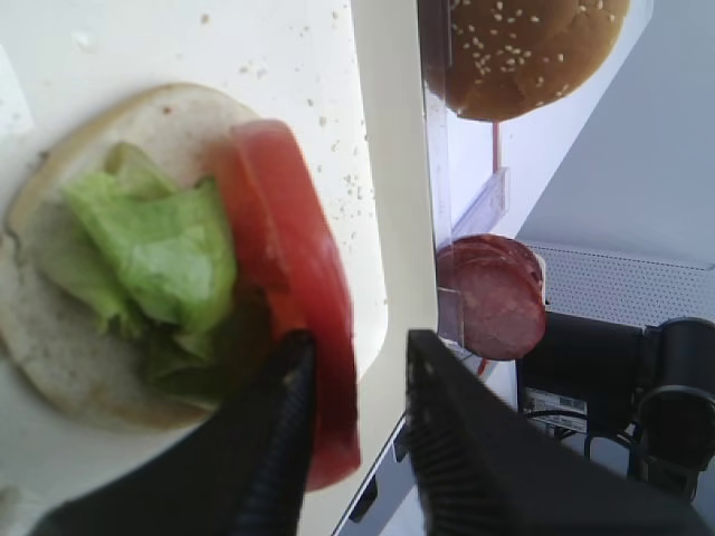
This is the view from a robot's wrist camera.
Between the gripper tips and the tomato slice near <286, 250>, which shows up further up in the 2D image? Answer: In the 2D image, the tomato slice near <286, 250> appears further up.
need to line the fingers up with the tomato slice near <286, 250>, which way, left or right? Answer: My answer: left.
